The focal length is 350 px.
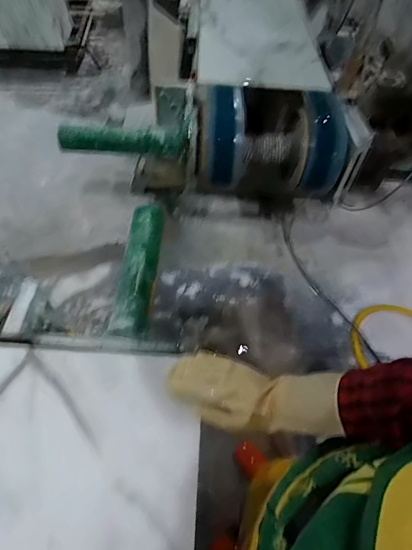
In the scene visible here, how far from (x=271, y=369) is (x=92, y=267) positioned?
3.114 ft

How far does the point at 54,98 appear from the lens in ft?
7.698

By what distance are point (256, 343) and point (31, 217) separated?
124.8cm

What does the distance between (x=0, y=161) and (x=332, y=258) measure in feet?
6.412

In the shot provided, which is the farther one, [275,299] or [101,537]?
[275,299]

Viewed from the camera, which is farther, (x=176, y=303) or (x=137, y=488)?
(x=176, y=303)

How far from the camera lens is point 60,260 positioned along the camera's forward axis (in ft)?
5.322

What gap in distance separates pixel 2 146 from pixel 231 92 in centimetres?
163.6

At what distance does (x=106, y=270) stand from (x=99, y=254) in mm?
84

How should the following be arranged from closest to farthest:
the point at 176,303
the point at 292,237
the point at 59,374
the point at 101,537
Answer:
the point at 101,537
the point at 59,374
the point at 176,303
the point at 292,237

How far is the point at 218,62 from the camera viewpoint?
1296 mm

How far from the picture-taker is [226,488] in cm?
108.8

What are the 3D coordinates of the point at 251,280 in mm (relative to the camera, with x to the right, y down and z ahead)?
(213, 28, 1656)

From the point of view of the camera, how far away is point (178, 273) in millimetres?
1649

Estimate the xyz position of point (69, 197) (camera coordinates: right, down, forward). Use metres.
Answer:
(-0.703, -0.399, 1.817)

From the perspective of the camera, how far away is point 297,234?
1.802m

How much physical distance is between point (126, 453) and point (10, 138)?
224.3 cm

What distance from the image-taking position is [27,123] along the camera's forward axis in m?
2.219

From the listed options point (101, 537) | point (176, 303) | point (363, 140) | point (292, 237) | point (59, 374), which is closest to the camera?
point (101, 537)

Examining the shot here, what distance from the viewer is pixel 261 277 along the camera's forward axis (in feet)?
5.440

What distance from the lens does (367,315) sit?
59.13 inches

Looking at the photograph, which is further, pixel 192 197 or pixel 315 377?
pixel 192 197

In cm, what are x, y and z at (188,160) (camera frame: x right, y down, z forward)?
(-5.6, -37.3, 114.8)
